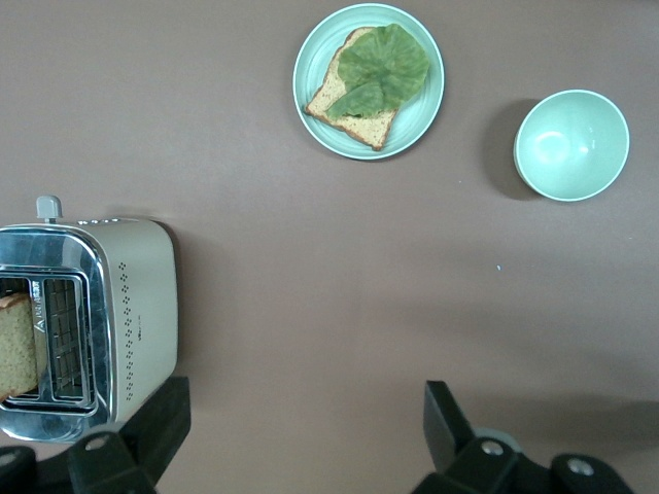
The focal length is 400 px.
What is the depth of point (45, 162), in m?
0.591
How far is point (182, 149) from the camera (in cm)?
57.5
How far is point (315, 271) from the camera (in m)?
0.585
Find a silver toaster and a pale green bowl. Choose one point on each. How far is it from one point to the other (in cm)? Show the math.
Silver toaster: pixel (97, 277), depth ≈ 42.7 cm
Pale green bowl: pixel (573, 138), depth ≈ 52.2 cm
Offset in the image plane ≈ 59.8 cm
Depth offset = 52.2 − 42.7 = 9.5 cm
Total distance = √(offset in the image plane² + depth offset²) = √(59.8² + 9.5²) = 60.5 cm
